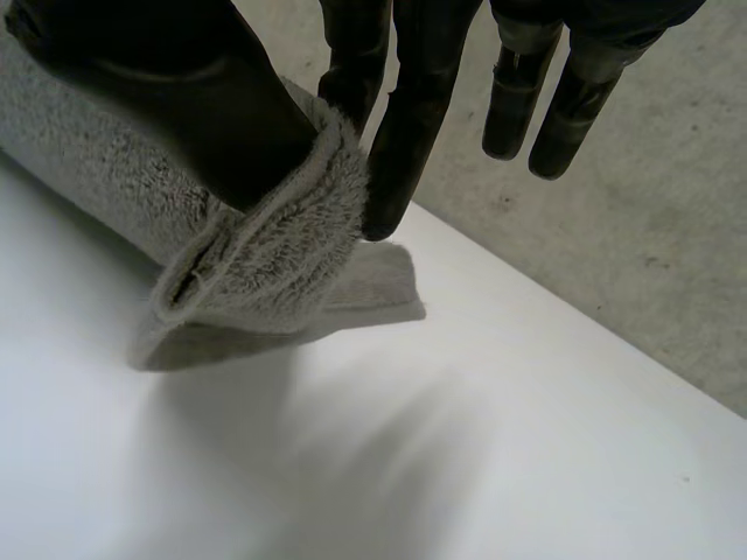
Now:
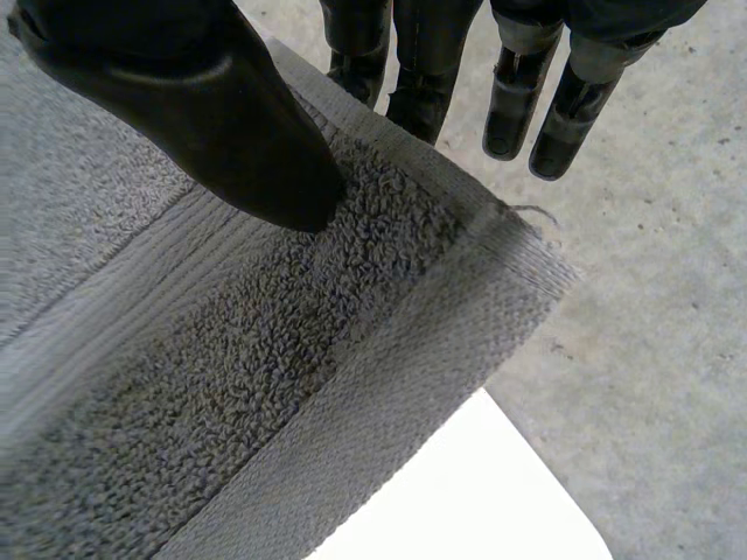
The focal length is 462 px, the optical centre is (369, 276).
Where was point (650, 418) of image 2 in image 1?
out of view
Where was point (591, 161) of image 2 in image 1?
[630, 88]
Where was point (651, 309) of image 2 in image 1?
[730, 197]
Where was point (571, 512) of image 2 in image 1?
[716, 409]
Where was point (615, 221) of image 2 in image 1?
[669, 131]
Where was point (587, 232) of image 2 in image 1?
[646, 149]
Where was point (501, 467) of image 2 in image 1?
[634, 377]
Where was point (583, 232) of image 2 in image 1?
[642, 151]
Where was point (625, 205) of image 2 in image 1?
[673, 115]
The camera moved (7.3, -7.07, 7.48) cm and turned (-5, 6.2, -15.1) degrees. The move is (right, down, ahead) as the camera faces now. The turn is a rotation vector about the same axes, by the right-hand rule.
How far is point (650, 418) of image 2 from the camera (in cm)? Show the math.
Match in image 1: out of view, so can't triangulate
Estimated depth ≈ 51.5 cm
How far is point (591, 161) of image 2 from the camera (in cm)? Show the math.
Match in image 1: (630, 88)
Lens distortion: small
Without the rotation = (630, 88) rotated by (5, -6.2, 15.1) degrees = (618, 120)
Shift in y = 120 - 161 = -41 px
Pixels from centre = 120 - 276 = -156 px
Depth = (focal length × move down - pixels from centre × move ahead) / shift = (462 × (-7.07) - (-156) × 7.48) / (-41) = (-3266.34 - (-1166.88)) / (-41) = -2099.46 / (-41) = 51.2 cm
